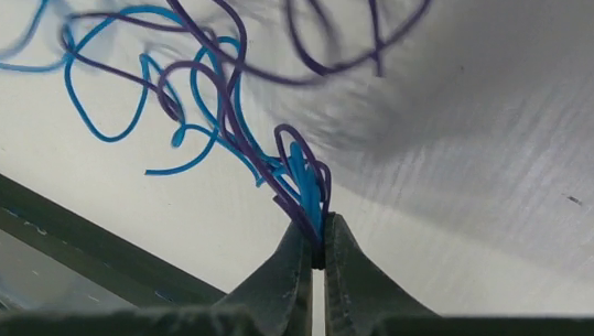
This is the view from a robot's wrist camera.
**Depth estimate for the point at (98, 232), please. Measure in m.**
0.334 m

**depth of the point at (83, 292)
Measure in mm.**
496 mm

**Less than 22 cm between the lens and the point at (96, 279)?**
No

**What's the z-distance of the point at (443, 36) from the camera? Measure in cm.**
11.0 cm

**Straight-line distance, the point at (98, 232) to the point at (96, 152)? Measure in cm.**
11.2 cm

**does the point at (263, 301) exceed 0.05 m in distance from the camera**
Yes

